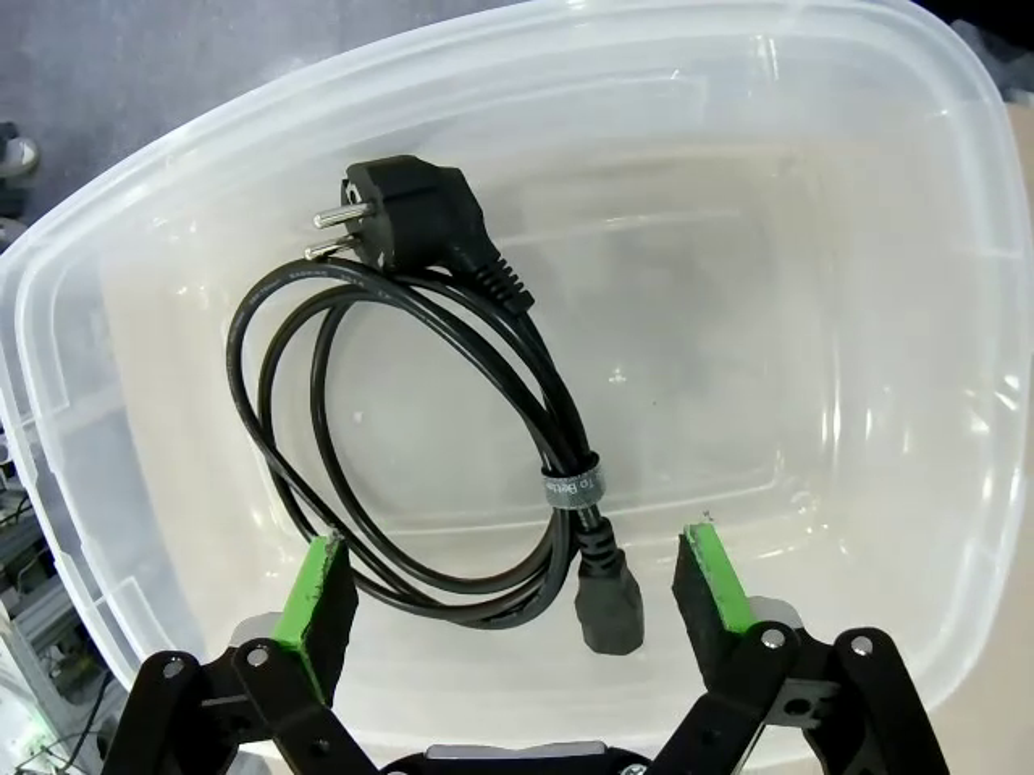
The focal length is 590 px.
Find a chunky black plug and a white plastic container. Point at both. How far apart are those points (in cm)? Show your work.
Chunky black plug: at (425, 222), depth ≈ 18.0 cm
White plastic container: at (755, 205), depth ≈ 20.5 cm
Offset in the image plane ≈ 12.2 cm
Depth offset = 20.5 - 18.0 = 2.5 cm
Distance = √(offset in the image plane² + depth offset²) = √(12.2² + 2.5²) = 12.5 cm
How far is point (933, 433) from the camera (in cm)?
14.9
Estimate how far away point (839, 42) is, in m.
0.106
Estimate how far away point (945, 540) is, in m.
0.139
